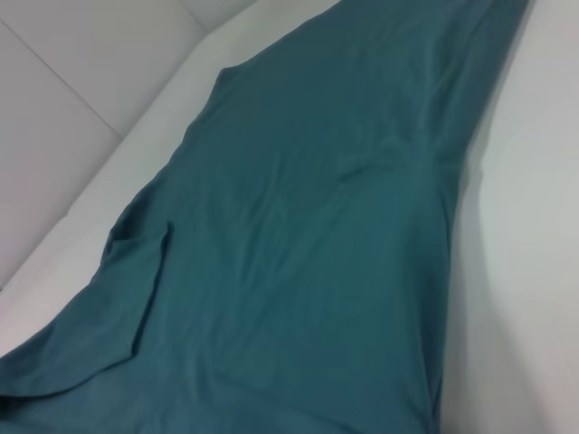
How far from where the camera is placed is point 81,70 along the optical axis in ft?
3.558

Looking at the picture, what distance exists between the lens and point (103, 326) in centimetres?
49.6

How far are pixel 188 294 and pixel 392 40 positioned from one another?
1.032ft

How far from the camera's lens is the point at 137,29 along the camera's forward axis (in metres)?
1.190

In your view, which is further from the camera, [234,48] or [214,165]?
[234,48]

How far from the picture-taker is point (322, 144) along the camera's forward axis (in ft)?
1.576

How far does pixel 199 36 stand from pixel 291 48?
0.650 meters

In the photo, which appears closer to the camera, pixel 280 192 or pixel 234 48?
pixel 280 192

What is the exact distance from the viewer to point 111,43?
1.141 m

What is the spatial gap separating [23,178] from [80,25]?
34.1cm

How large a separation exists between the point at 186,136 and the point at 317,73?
255 millimetres

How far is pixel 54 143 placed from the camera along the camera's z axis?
1019 millimetres

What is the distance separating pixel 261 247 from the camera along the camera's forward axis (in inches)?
16.33

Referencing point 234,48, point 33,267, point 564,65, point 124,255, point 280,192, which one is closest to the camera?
point 564,65

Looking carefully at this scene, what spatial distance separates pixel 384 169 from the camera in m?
0.386

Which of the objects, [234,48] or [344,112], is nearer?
[344,112]

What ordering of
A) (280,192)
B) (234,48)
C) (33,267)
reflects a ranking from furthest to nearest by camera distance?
(234,48), (33,267), (280,192)

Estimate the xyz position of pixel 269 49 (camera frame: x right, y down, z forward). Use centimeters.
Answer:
(-3.8, -25.3, 81.7)

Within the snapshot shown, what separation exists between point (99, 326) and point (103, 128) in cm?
69.0

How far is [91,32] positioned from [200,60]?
0.218 m

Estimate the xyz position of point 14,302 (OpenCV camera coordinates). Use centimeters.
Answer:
(-39.7, 11.8, 78.6)

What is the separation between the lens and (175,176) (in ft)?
2.238

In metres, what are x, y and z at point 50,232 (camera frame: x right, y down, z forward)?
(-0.420, 0.023, 0.950)
